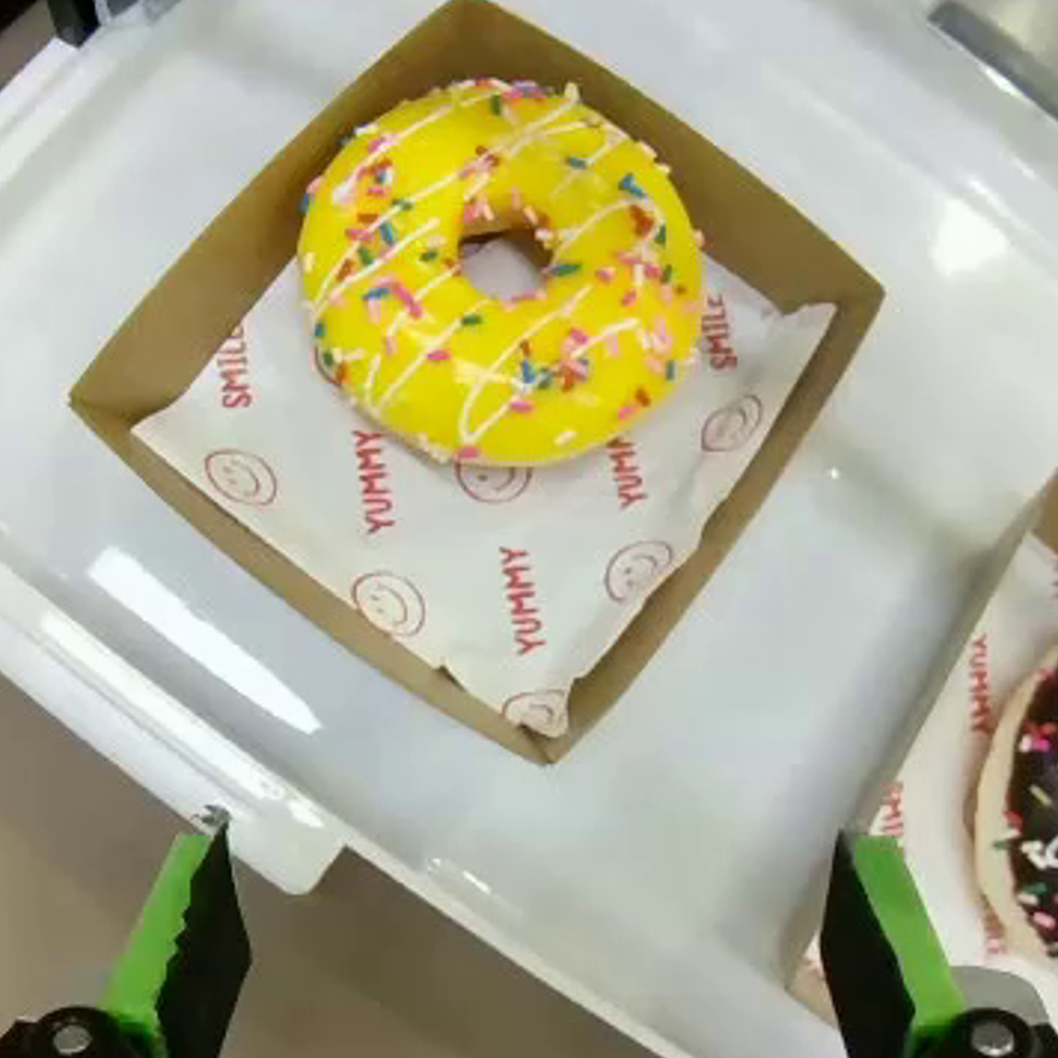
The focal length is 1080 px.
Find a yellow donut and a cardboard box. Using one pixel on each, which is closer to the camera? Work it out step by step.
Yellow donut: pixel (530, 378), depth ≈ 22.6 cm
Cardboard box: pixel (471, 37), depth ≈ 25.0 cm
Depths: 22.6 < 25.0
Closer: yellow donut
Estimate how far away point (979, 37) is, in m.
0.278
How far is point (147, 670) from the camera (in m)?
0.235
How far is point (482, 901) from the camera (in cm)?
23.0
